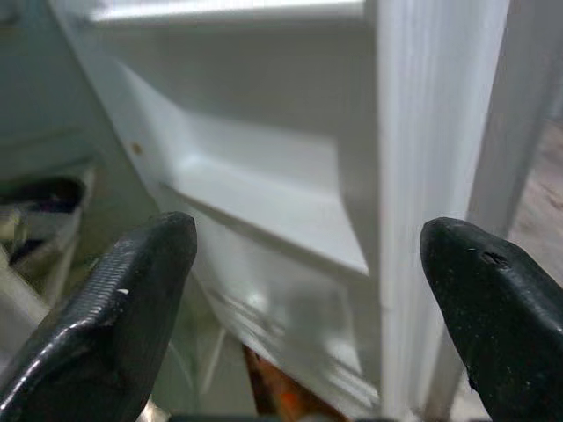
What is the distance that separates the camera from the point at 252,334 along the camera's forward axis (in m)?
0.67

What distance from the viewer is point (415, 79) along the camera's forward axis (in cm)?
20.0

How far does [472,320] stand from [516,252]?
0.056ft

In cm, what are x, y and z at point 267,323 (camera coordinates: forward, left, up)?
(61.3, 2.7, -19.3)

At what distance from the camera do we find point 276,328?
1.988 ft

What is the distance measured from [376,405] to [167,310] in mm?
520

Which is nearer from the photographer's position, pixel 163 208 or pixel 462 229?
pixel 462 229

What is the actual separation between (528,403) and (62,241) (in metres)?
0.36

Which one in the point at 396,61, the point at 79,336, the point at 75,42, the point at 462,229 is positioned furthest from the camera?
the point at 75,42

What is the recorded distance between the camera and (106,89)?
43.9cm

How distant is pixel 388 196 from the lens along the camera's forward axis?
0.24 m

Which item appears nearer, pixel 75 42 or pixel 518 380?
pixel 518 380

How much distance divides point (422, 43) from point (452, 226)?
0.454 feet

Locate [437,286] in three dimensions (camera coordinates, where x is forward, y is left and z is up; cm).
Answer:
(9.5, -4.1, -2.0)

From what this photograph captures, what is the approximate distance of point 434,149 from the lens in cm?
23.7

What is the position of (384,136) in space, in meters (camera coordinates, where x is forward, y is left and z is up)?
(0.219, -0.062, 0.046)

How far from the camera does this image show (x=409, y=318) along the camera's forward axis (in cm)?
32.3

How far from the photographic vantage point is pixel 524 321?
6.2cm

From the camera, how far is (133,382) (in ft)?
0.22

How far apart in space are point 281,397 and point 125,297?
2.987 ft

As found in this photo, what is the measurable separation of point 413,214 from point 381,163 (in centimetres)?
4.7

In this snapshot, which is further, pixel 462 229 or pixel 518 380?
pixel 462 229

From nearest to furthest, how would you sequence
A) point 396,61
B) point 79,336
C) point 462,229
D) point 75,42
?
point 79,336 → point 462,229 → point 396,61 → point 75,42
